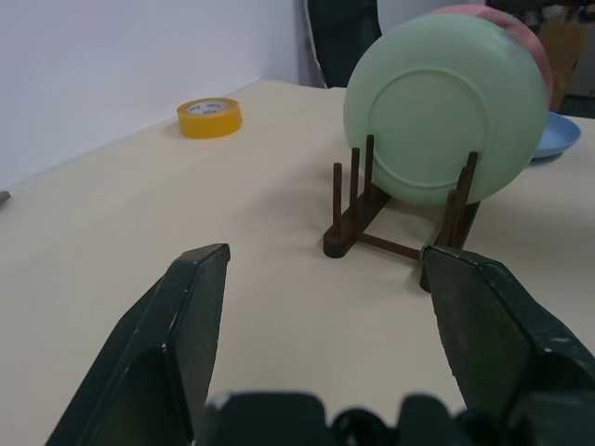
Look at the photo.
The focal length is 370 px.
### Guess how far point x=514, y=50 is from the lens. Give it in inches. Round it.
10 in.

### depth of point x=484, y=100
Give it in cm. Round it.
28 cm.

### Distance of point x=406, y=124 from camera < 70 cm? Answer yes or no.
Yes.

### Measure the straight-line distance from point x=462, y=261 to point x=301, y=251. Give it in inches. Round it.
11 in.

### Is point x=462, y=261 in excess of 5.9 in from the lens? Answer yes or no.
No.

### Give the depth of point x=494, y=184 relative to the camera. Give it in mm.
314 mm.

